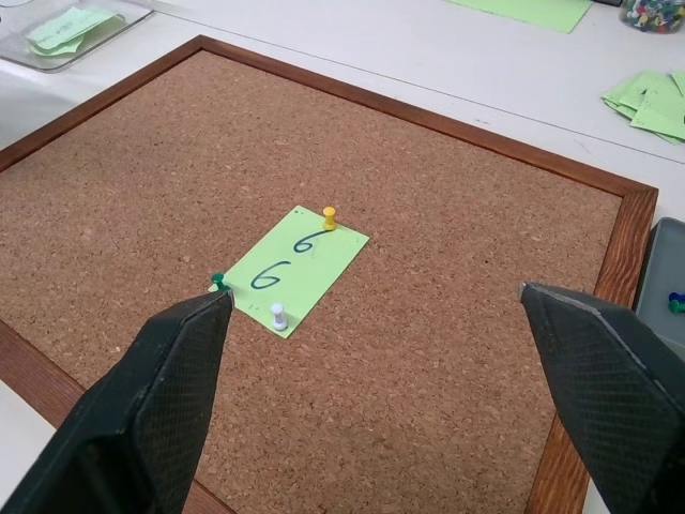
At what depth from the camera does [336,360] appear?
0.20 meters

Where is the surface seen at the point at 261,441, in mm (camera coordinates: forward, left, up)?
(177, 31, -78)

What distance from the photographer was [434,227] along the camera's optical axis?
0.25 metres

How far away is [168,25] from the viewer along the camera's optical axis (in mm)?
434

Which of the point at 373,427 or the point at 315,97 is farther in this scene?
the point at 315,97

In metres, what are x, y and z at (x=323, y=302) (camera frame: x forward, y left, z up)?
(0.219, 0.006, -0.023)

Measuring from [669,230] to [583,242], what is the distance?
5.7 centimetres

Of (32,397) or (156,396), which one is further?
(32,397)

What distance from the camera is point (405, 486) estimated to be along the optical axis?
0.546 ft

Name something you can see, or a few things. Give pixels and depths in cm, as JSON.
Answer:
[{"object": "yellow pushpin", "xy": [330, 220], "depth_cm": 24.4}, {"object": "white pin", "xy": [278, 316], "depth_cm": 20.4}, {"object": "dark green pushpin", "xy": [217, 281], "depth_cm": 21.8}]

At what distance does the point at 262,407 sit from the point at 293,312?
50mm

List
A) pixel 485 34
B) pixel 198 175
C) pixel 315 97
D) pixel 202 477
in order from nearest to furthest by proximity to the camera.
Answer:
pixel 202 477 < pixel 198 175 < pixel 315 97 < pixel 485 34

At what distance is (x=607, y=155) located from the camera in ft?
1.00

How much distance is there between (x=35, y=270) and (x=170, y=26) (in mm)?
318

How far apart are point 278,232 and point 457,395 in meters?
0.13

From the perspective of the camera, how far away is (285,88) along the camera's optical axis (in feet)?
1.12

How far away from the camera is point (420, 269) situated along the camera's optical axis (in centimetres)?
23.1

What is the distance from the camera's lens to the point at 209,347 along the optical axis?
3.34 inches
